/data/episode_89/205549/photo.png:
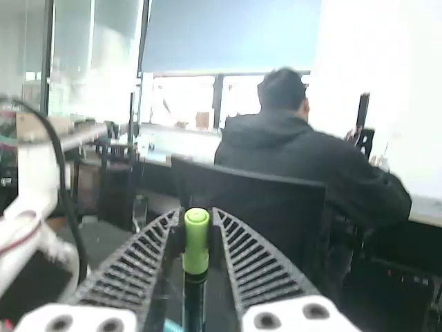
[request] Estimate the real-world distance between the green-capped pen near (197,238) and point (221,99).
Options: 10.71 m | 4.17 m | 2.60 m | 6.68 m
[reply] 2.60 m
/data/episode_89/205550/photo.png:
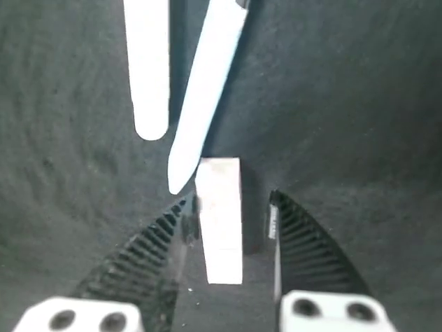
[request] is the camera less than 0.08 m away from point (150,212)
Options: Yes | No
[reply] No
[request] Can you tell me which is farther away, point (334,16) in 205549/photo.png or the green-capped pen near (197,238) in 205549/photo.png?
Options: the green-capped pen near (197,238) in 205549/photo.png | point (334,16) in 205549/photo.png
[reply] point (334,16) in 205549/photo.png
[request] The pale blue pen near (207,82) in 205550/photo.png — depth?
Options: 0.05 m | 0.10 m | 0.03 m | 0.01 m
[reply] 0.10 m
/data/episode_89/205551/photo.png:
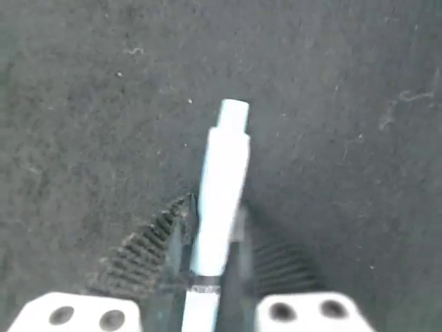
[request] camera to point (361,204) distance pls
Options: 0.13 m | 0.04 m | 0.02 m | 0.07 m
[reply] 0.13 m
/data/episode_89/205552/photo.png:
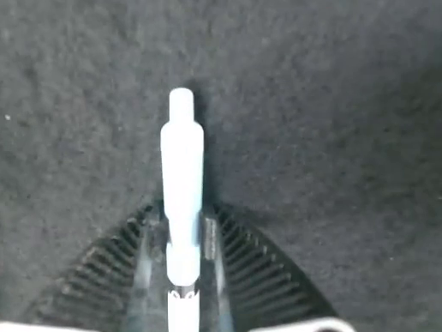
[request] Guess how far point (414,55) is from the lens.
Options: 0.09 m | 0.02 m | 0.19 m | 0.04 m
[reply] 0.09 m
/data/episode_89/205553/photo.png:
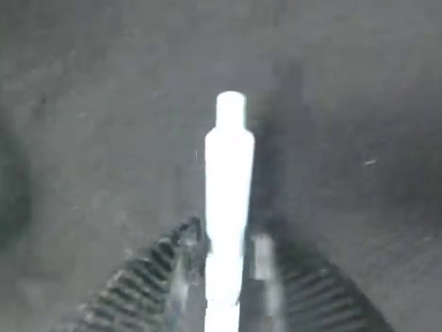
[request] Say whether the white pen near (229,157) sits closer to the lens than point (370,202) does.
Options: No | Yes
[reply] Yes
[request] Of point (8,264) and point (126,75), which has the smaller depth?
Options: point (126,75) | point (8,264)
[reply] point (126,75)
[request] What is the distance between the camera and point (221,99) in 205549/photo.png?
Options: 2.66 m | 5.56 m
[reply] 2.66 m
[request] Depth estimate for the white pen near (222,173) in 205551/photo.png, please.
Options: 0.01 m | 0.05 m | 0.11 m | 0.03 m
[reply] 0.11 m
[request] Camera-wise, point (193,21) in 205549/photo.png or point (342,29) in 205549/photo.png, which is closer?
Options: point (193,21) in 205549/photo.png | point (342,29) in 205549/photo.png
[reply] point (342,29) in 205549/photo.png
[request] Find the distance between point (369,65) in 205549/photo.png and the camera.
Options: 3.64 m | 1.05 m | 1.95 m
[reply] 1.95 m
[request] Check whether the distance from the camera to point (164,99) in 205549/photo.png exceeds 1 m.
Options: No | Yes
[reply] Yes
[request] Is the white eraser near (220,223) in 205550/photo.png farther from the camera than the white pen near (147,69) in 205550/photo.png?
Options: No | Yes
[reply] Yes
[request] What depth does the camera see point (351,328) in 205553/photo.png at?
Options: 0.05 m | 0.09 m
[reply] 0.09 m
